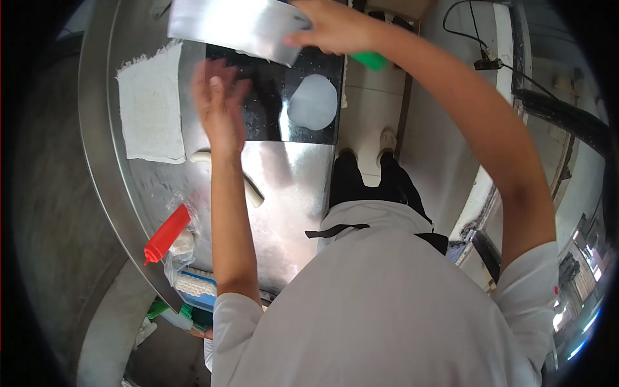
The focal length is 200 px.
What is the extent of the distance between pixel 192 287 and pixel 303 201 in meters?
0.70

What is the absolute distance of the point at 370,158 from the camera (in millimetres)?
1290

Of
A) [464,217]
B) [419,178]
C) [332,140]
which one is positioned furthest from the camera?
[419,178]

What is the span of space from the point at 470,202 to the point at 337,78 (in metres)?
0.56

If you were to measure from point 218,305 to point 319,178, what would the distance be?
373 millimetres

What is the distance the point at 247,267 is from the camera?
0.31 m

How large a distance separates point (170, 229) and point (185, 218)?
0.07m

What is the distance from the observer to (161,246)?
0.43 metres

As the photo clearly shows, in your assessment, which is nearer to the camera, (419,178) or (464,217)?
(464,217)

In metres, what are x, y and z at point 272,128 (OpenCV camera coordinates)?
(-0.096, -0.155, 0.414)

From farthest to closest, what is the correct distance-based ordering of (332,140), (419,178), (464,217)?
1. (419,178)
2. (464,217)
3. (332,140)

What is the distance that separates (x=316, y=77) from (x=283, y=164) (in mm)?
225

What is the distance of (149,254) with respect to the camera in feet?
1.29

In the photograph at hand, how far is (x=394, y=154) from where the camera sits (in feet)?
3.90

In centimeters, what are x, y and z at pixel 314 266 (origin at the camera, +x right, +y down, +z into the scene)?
(-0.2, 10.3, 28.8)

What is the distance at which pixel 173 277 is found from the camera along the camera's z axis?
63.4cm

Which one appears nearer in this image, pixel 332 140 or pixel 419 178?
pixel 332 140

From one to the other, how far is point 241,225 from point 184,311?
1.65 meters

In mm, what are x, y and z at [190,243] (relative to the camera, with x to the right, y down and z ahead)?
(-461, 167, 613)

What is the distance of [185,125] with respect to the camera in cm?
43.1

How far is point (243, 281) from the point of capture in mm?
302

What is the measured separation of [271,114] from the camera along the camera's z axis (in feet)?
1.30
